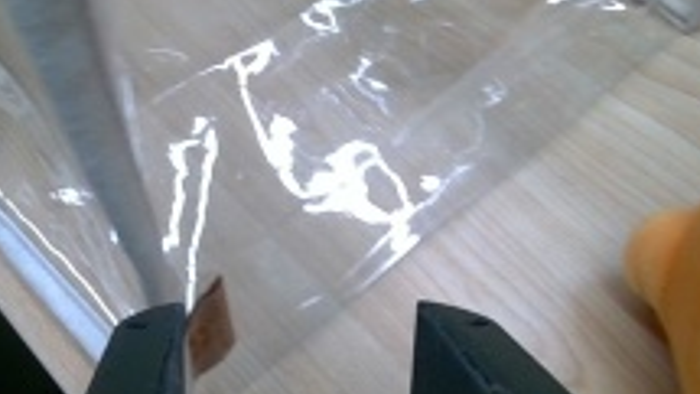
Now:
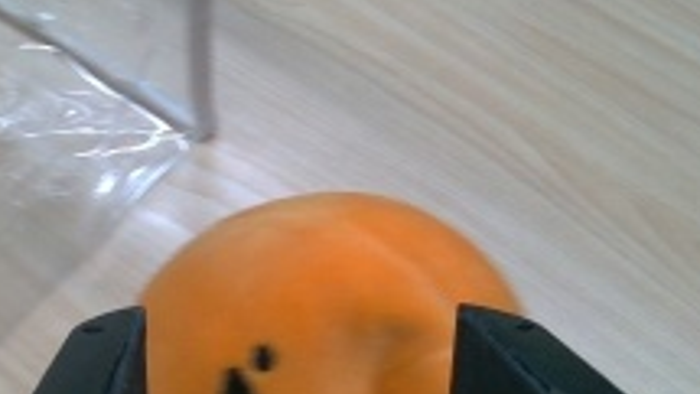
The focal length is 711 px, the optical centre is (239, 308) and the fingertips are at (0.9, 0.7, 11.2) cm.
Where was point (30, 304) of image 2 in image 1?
[482, 191]
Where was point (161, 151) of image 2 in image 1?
[634, 37]
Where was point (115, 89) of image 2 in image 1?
out of view
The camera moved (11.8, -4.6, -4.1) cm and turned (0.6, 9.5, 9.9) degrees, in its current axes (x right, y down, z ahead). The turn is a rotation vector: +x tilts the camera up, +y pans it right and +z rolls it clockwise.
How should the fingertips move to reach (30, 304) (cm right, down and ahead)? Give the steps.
Match in image 1: (482, 191)
Lens distortion: small
With the camera's turn undone = (482, 191) rotated by (-0.6, -9.5, -9.9) degrees = (335, 174)
Disparity in x = 335 - 30 = 305 px
Pixels from centre = 335 - 239 = 96 px
Depth = (focal length * move right - pixels from centre * move ahead) / disparity = (711 * 11.8 - 96 * (-4.1)) / 305 = (8389.8 - (-393.6)) / 305 = 8783.4 / 305 = 28.8 cm
Right of the camera = (x - centre x) * depth / focal length = (30 - 239) * 28.8 / 711 = -8.5 cm
Down from the camera = (y - centre y) * depth / focal length = (304 - 308) * 28.8 / 711 = -0.2 cm
Offset = (right, down, depth) - fingertips = (-8.5, -0.2, 28.8) - (0.9, 0.7, 11.2) = (-9.4, -0.9, 17.6) cm
If I closed now, would that point be between the fingertips? no
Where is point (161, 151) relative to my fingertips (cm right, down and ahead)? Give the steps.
Match in image 1: (634, 37)
Lens distortion: small
With the camera's turn undone = (634, 37) rotated by (-0.6, -9.5, -9.9) degrees = (444, 14)
Disparity in x = 444 - 161 = 283 px
Pixels from centre = 444 - 239 = 205 px
Depth = (focal length * move right - pixels from centre * move ahead) / disparity = (711 * 11.8 - 205 * (-4.1)) / 283 = (8389.8 - (-840.5)) / 283 = 9230.3 / 283 = 32.6 cm
Right of the camera = (x - centre x) * depth / focal length = (161 - 239) * 32.6 / 711 = -3.6 cm
Down from the camera = (y - centre y) * depth / focal length = (151 - 308) * 32.6 / 711 = -7.2 cm
Offset = (right, down, depth) - fingertips = (-3.6, -7.2, 32.6) - (0.9, 0.7, 11.2) = (-4.5, -7.9, 21.4) cm
If I closed now, would that point be between the fingertips? no
